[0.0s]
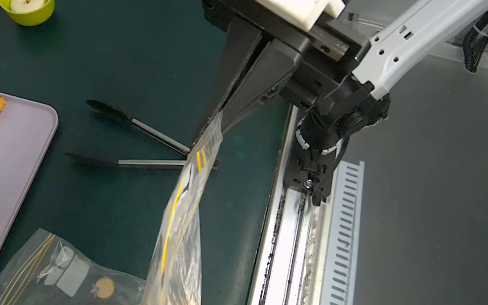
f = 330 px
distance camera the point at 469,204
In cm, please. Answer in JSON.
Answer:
{"value_cm": 62}
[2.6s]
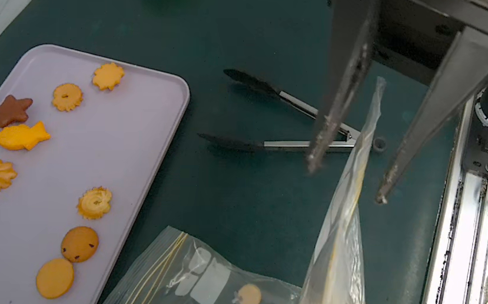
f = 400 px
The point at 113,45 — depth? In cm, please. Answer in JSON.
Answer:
{"value_cm": 67}
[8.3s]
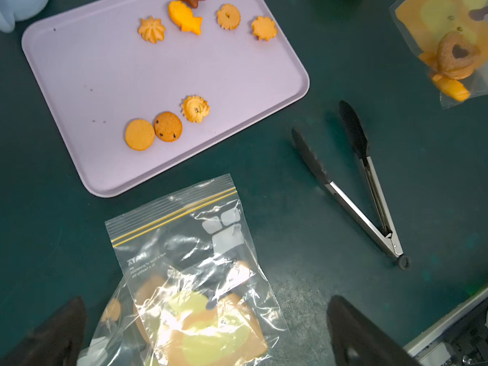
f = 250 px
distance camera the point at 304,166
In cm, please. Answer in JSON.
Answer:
{"value_cm": 40}
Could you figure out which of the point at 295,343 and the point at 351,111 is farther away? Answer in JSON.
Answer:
{"value": "point at 351,111"}
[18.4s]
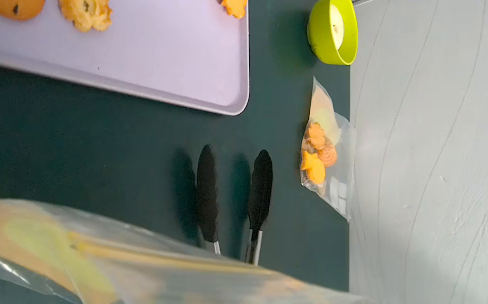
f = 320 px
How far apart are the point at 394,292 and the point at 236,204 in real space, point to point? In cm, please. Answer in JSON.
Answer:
{"value_cm": 44}
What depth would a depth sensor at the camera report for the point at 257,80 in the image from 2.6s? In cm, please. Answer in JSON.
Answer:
{"value_cm": 57}
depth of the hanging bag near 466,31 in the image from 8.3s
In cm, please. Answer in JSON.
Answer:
{"value_cm": 31}
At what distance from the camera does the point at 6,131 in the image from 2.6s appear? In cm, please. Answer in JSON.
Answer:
{"value_cm": 62}
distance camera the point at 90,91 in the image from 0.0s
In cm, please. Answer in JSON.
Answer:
{"value_cm": 57}
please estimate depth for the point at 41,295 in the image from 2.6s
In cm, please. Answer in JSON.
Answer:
{"value_cm": 52}
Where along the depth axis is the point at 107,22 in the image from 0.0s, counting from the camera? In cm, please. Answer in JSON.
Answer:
{"value_cm": 65}
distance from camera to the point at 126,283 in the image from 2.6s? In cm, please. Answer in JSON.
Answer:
{"value_cm": 51}
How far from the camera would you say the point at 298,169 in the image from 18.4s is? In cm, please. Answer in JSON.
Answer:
{"value_cm": 50}
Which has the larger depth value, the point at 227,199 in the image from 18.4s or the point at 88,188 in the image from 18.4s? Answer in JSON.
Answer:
{"value": "point at 227,199 in the image from 18.4s"}
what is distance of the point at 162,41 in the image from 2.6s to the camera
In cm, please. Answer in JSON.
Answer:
{"value_cm": 66}
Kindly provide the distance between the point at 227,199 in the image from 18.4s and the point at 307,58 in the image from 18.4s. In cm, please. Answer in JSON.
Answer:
{"value_cm": 29}
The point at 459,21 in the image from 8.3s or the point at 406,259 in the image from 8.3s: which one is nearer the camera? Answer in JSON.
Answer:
{"value": "point at 459,21 in the image from 8.3s"}
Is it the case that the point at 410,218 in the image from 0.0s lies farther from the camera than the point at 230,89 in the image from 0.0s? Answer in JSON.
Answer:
{"value": true}
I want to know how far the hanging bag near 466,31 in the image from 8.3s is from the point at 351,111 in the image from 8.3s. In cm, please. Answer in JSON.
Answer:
{"value_cm": 14}
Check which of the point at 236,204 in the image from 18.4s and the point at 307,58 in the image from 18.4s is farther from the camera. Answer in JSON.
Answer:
{"value": "point at 307,58 in the image from 18.4s"}
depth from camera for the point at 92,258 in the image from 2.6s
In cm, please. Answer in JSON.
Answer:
{"value_cm": 53}
